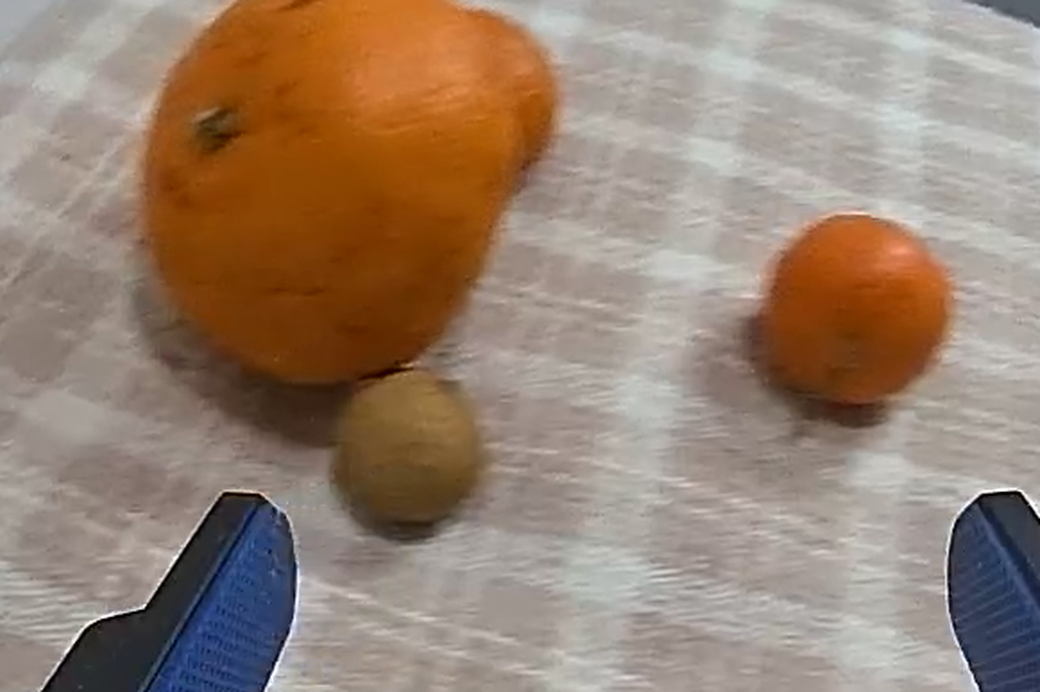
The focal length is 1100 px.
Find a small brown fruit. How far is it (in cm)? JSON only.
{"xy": [410, 455], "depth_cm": 17.0}
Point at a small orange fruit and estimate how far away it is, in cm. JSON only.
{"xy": [858, 301], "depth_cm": 20.4}
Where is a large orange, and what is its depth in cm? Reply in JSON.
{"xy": [332, 140], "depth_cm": 16.2}
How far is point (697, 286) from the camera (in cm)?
23.4
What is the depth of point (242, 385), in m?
0.190
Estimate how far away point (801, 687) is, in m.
0.171
